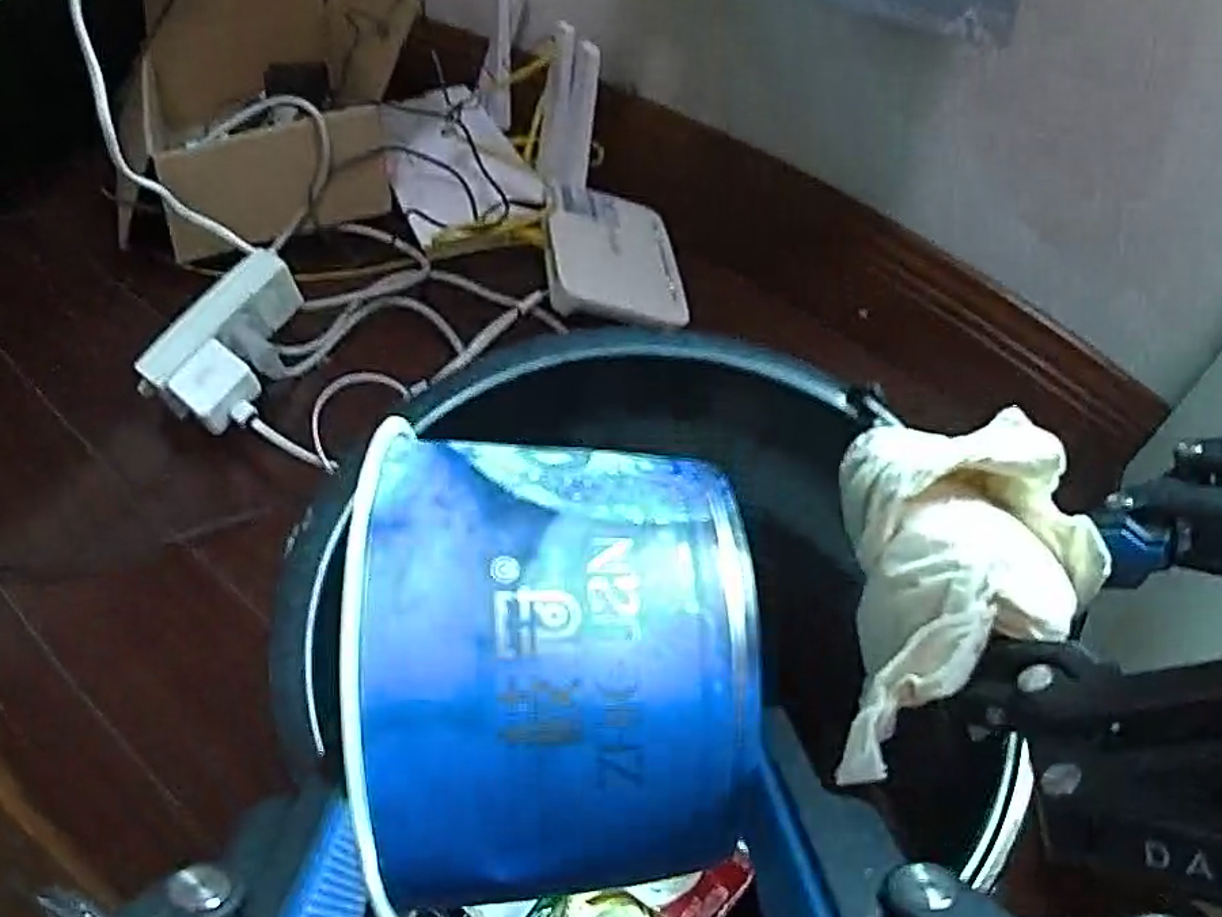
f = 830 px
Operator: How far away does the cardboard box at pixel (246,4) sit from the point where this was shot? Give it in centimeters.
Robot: 68.2 cm
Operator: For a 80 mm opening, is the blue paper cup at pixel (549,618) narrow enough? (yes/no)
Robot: Yes
